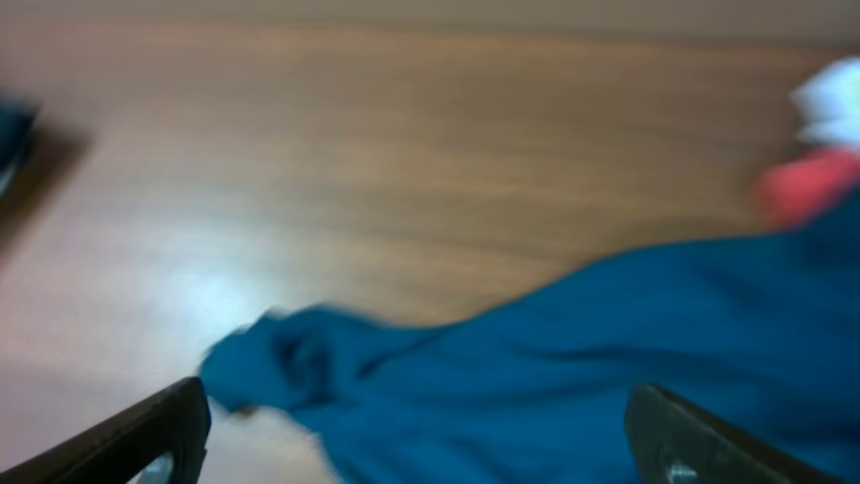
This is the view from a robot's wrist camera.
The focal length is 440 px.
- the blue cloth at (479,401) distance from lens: 29 cm.
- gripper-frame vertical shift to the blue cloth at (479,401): 14 cm down.
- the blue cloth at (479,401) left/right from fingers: 3 cm right.
